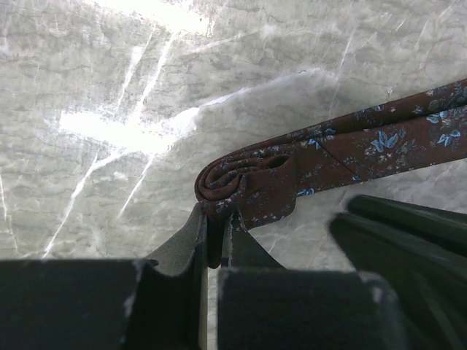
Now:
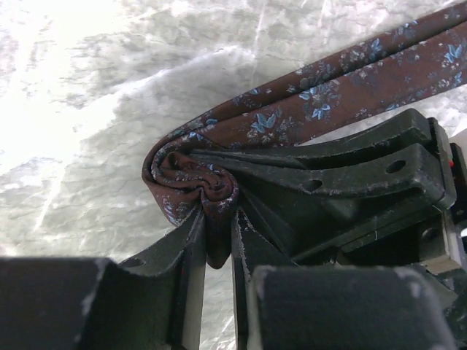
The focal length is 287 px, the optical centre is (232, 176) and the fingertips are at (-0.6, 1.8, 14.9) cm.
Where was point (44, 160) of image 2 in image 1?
[133, 159]
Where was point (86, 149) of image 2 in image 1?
[168, 154]
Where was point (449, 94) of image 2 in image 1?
out of view
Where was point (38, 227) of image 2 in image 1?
[119, 216]
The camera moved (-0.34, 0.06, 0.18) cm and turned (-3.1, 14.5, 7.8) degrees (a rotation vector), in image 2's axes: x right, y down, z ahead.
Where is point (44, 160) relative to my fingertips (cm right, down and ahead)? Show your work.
Same point in image 1: (133, 159)
Lens distortion: small
With the camera's turn undone = (133, 159) rotated by (3.1, -14.5, -7.8) degrees = (39, 161)
Parallax in x = 39 - 44 = -5 px, too small to triangulate
Depth by eye ~ 15.3 cm
Right of the camera = (x - centre x) * depth / focal length = (44 - 232) * 15.3 / 287 = -10.0 cm
Down from the camera = (y - centre y) * depth / focal length = (160 - 176) * 15.3 / 287 = -0.9 cm
Offset = (right, down, depth) - fingertips = (-10.0, -0.9, 15.3) - (-0.6, 1.8, 14.9) = (-9.4, -2.7, 0.4) cm
Between the fingers? no
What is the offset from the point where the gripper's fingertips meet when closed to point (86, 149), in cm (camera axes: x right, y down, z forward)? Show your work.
Same point in image 1: (168, 154)
Lens distortion: small
With the camera's turn undone = (168, 154) rotated by (3.1, -14.5, -7.8) degrees = (81, 150)
Parallax in x = 81 - 86 = -5 px, too small to triangulate
Depth by eye ~ 15.8 cm
Right of the camera = (x - centre x) * depth / focal length = (86 - 232) * 15.8 / 287 = -8.0 cm
Down from the camera = (y - centre y) * depth / focal length = (149 - 176) * 15.8 / 287 = -1.5 cm
Offset = (right, down, depth) - fingertips = (-8.0, -1.5, 15.8) - (-0.6, 1.8, 14.9) = (-7.4, -3.3, 0.9) cm
Between the fingers? no
